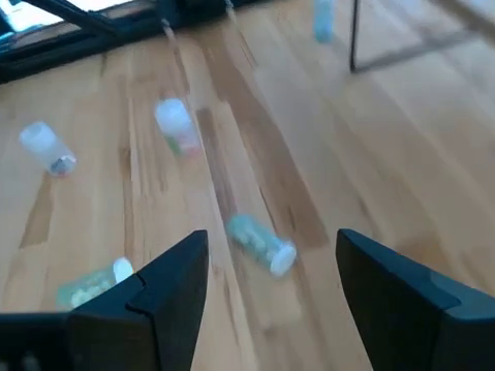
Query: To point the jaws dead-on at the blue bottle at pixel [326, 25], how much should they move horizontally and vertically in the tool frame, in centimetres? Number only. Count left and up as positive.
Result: (-9.6, 10.1)
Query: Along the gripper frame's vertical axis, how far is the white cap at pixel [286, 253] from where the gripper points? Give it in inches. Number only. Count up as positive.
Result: -3.5
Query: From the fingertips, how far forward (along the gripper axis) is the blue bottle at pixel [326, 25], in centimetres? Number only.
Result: 41.0
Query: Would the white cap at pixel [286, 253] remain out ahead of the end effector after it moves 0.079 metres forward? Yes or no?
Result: Yes.
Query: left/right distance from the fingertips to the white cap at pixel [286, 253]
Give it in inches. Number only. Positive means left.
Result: -0.8
